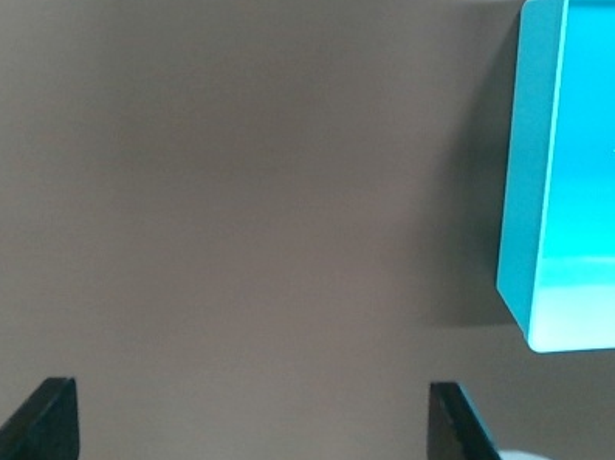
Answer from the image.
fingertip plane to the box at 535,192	35.8 cm.
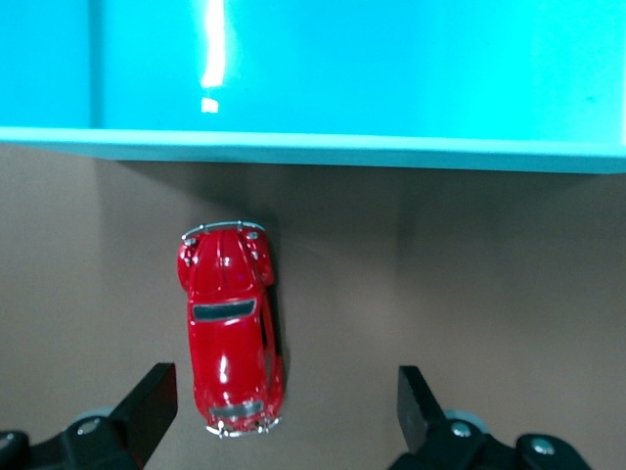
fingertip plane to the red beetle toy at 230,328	2.1 cm.
